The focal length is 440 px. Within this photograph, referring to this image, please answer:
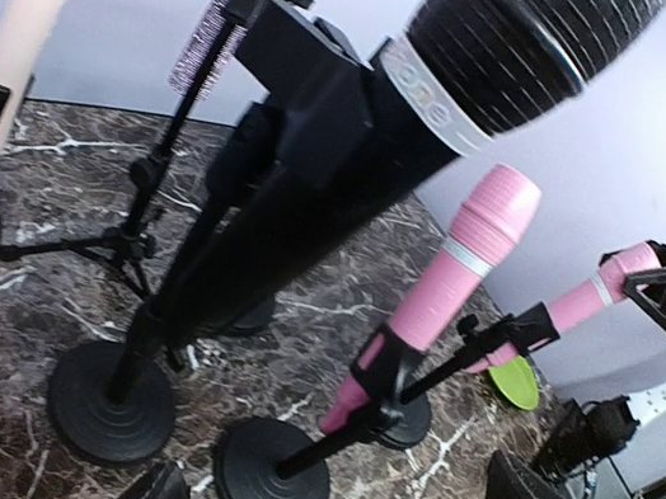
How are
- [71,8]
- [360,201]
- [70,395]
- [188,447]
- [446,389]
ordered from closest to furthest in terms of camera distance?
[360,201] → [70,395] → [188,447] → [71,8] → [446,389]

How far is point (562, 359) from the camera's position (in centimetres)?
83.9

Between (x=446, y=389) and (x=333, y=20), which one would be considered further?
(x=333, y=20)

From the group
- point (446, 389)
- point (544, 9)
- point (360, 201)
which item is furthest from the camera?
point (446, 389)

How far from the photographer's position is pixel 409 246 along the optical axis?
0.798 m

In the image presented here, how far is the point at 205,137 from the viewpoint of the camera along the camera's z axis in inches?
25.21

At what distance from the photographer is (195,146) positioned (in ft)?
1.997

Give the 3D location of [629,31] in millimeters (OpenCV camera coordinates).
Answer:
(68, -50, 75)

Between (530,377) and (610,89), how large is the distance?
616 millimetres

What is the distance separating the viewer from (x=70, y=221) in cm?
39.6

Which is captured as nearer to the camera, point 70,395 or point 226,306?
point 226,306

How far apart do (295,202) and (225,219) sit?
0.064 metres

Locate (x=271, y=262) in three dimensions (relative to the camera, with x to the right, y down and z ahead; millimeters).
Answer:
(-20, 4, 144)

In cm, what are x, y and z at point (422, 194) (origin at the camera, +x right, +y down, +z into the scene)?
(22.3, -13.6, 106.5)

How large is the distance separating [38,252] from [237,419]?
0.237m

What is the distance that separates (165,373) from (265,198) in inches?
11.18

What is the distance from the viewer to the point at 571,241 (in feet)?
2.723

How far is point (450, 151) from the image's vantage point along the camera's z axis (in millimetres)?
105

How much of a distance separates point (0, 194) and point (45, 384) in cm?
21.2

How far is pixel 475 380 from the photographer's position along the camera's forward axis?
64.1cm

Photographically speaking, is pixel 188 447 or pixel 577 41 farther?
pixel 188 447

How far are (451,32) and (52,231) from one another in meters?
0.422

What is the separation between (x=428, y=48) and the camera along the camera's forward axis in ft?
0.293
